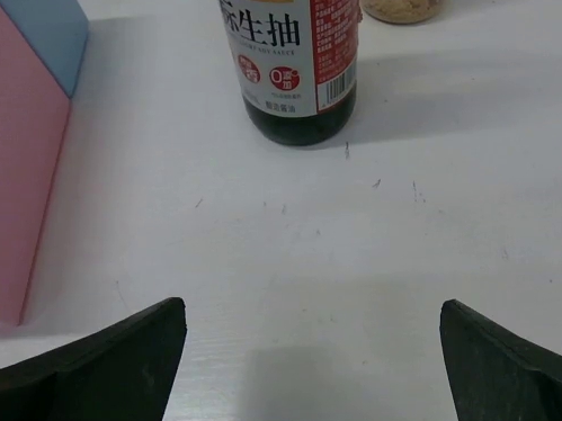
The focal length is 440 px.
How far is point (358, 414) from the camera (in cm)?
18.6
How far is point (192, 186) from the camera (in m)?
0.242
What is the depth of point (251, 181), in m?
0.241
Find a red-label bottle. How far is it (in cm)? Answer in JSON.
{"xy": [291, 34], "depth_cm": 18.9}
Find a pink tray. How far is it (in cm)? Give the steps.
Location: (14, 109)
Edge pixels: (13, 26), (13, 324)
Apparent size = 324 - 26 = 298 px
Real size ≈ 14.9 cm
Depth = focal length * real size / apparent size = 440 * 14.9 / 298 = 22.0 cm
